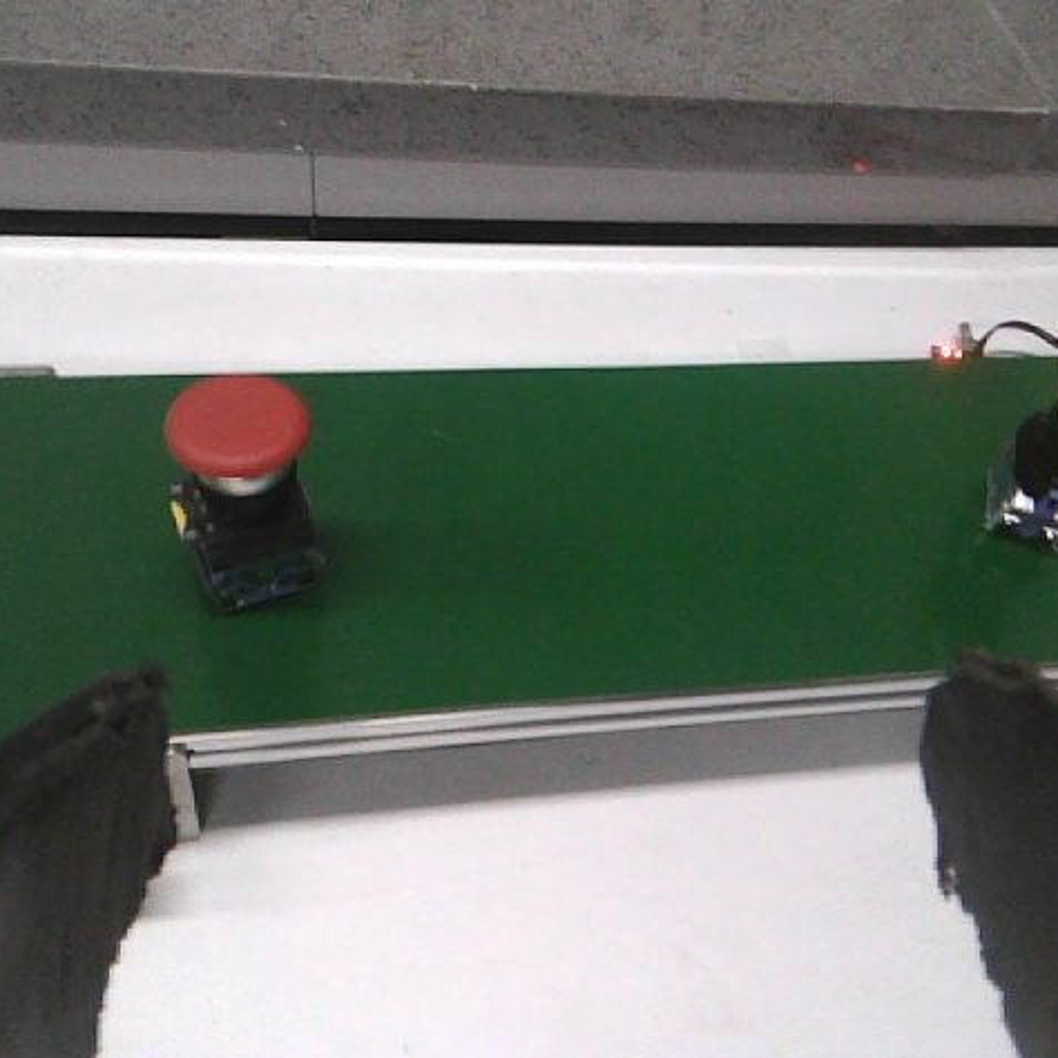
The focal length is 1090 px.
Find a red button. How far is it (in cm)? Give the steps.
Location: (235, 425)
Edges: (166, 426), (309, 426)
Span in the image = 309 - 166 = 143 px
Actual span ≈ 3.8 cm
Depth = focal length * actual span / span in the image = 1090 * 3.8 / 143 = 29.0 cm
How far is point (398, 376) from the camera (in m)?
0.42
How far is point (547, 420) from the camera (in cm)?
41.6
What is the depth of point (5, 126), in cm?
49.0
